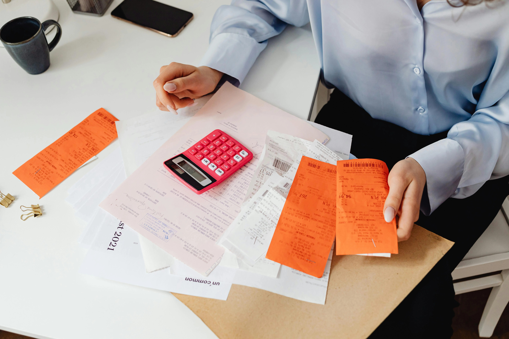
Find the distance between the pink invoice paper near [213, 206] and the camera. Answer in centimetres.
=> The z-distance from the camera to the pink invoice paper near [213, 206] is 60.9 centimetres.
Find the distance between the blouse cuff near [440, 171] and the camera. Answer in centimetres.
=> The z-distance from the camera to the blouse cuff near [440, 171] is 64.6 centimetres.
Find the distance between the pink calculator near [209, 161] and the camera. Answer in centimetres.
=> The z-distance from the camera to the pink calculator near [209, 161] is 64.1 centimetres.
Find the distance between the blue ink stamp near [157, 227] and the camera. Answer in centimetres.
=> The z-distance from the camera to the blue ink stamp near [157, 227] is 58.8 centimetres.
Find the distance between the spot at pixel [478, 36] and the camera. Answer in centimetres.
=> The z-distance from the camera to the spot at pixel [478, 36] is 61.7 centimetres.
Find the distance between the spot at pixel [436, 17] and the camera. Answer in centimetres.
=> The z-distance from the camera to the spot at pixel [436, 17] is 63.4 centimetres.
